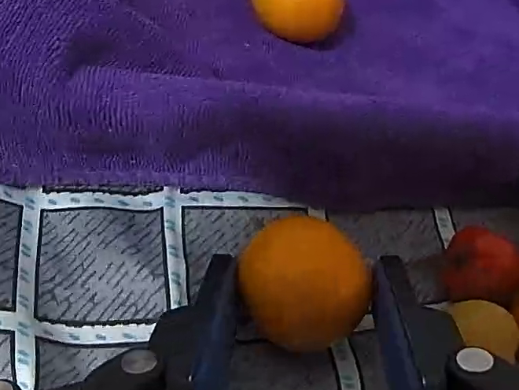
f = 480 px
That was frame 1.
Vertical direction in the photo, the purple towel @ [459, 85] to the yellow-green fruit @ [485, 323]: down.
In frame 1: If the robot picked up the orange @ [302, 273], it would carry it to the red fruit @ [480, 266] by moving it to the right in the frame.
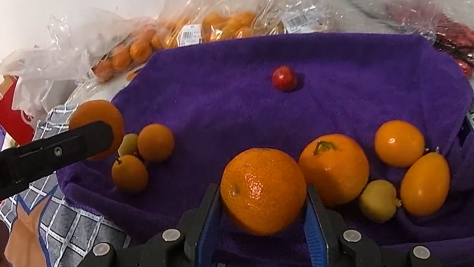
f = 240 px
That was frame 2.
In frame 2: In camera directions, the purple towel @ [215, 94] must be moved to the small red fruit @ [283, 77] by 69 millimetres to the right, 11 millimetres up and 31 millimetres back.
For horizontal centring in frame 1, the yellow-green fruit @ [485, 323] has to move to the left.
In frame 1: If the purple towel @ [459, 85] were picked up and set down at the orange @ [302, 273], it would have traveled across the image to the left.
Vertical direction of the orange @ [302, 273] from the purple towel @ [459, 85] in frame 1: down
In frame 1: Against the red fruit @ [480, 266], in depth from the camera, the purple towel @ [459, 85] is farther.
